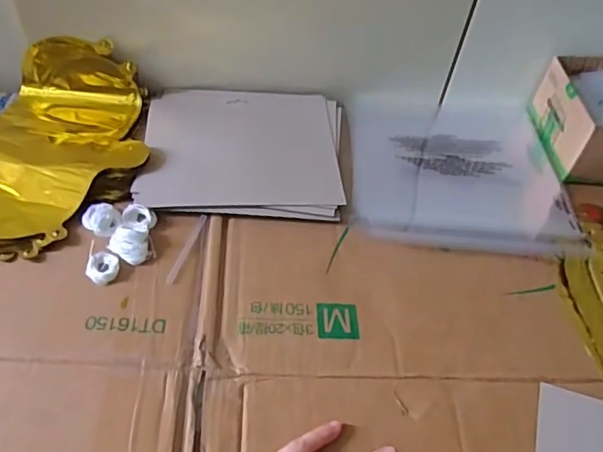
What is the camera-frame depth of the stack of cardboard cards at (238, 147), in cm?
56.2
